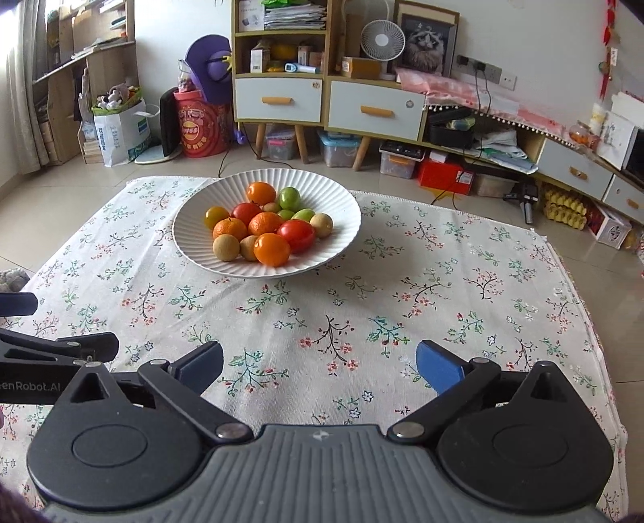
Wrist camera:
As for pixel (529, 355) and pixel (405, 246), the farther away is pixel (405, 246).
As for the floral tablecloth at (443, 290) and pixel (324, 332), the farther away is the floral tablecloth at (443, 290).
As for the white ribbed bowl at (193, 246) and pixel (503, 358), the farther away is the white ribbed bowl at (193, 246).
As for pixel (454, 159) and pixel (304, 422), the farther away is pixel (454, 159).
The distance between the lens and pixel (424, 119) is 976 millimetres.
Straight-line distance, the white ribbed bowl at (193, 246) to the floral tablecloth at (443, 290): 267 millimetres.
